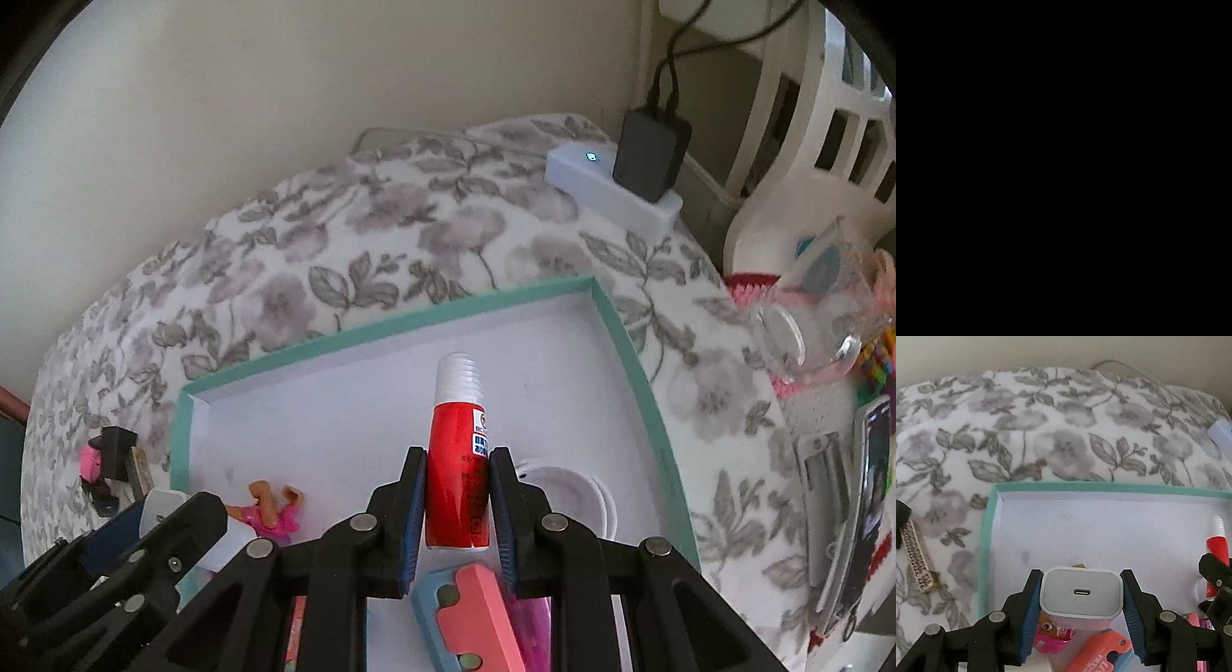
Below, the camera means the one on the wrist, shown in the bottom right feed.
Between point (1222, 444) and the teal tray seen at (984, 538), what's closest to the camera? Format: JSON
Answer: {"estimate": "teal tray seen at (984, 538)"}
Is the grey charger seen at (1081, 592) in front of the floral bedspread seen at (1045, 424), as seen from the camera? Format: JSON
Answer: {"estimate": true}
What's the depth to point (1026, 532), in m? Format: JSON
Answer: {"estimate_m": 0.212}
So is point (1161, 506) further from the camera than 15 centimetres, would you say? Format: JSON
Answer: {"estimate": true}
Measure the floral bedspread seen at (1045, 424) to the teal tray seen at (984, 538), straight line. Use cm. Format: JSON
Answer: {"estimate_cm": 17.2}
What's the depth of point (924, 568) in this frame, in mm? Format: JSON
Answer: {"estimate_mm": 179}
